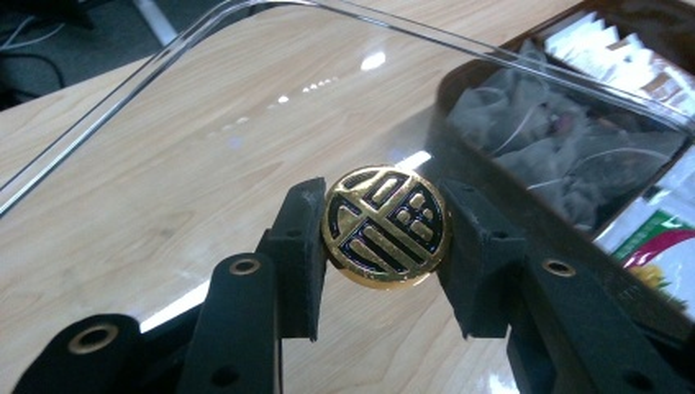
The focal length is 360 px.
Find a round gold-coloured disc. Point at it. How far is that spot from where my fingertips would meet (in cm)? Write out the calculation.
Where the fingertips would meet: pixel (379, 217), depth ≈ 11.2 cm
Round gold-coloured disc: pixel (384, 220), depth ≈ 9.2 cm
Forward = object depth − fingertip depth = 9.2 − 11.2 = -2.0 cm
Right of the fingertips ≈ -0.1 cm
Down from the fingertips ≈ 0.0 cm
Straight-line distance = √(forward² + right² + down²) = √((-2.0)² + (-0.1)² + 0.0²) = 2.0 cm
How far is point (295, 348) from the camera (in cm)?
20.1
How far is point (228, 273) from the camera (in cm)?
6.9
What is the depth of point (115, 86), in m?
0.33
